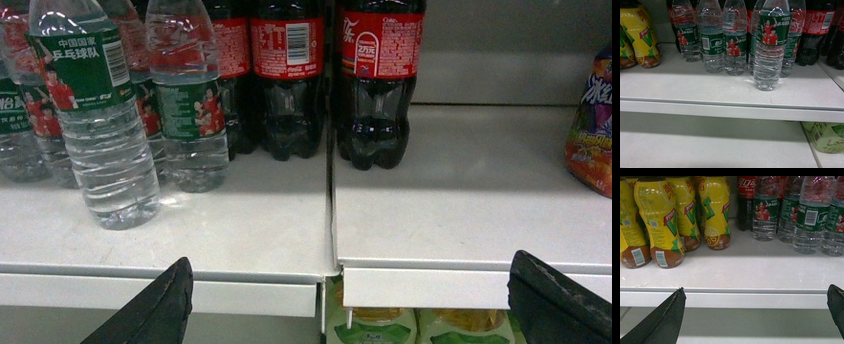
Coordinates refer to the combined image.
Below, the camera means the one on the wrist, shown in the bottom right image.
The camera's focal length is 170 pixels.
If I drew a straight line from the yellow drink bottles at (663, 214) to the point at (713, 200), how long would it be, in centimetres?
Around 10.8 centimetres.

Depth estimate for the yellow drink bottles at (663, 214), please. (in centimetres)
Around 30.8 centimetres.

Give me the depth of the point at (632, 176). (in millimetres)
Around 332 millimetres.

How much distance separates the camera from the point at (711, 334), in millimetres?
Around 519 millimetres.

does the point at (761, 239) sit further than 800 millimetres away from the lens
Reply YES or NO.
NO.

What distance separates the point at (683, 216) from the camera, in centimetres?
Around 37.8 centimetres.

